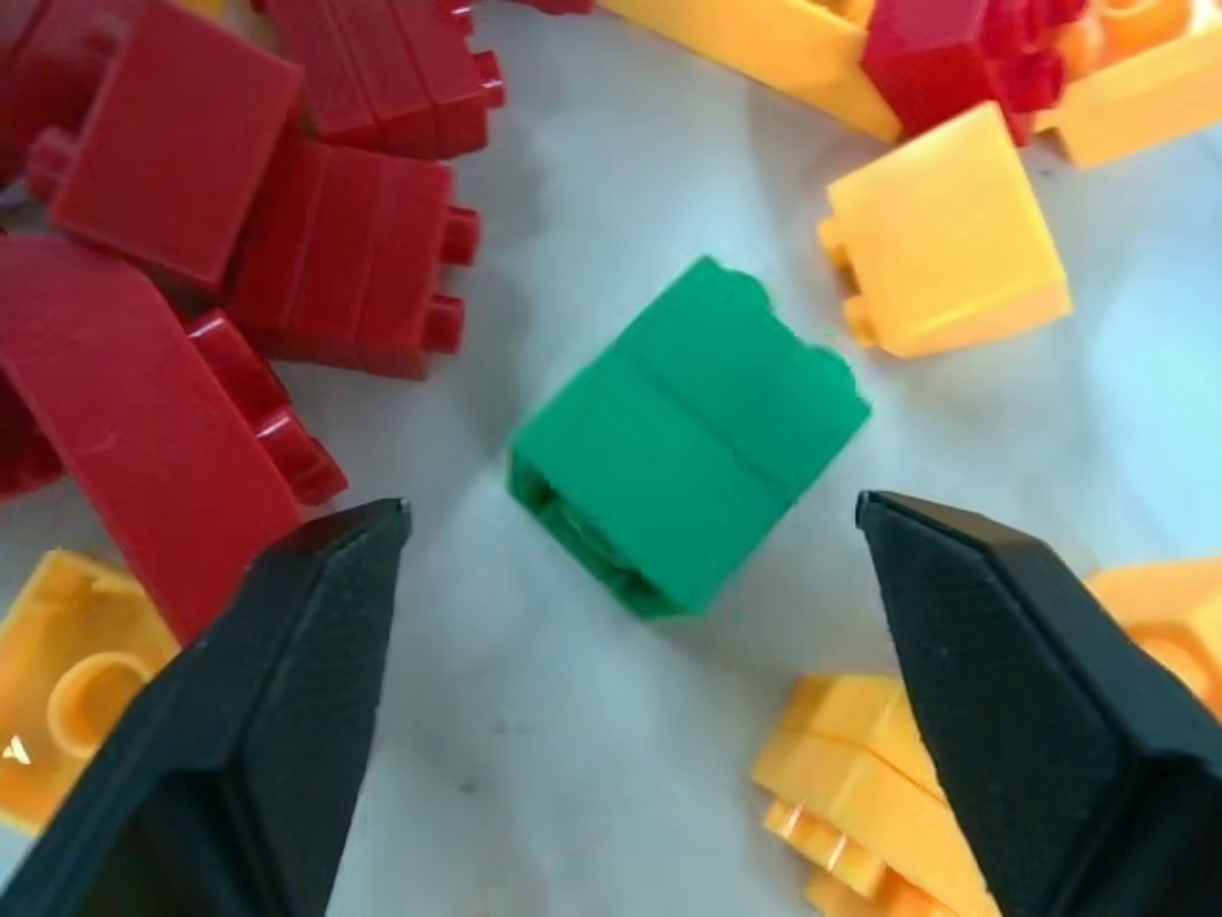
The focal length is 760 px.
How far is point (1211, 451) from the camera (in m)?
0.139
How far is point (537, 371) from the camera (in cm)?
12.2
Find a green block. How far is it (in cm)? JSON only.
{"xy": [688, 436], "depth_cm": 10.2}
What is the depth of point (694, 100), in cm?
14.1
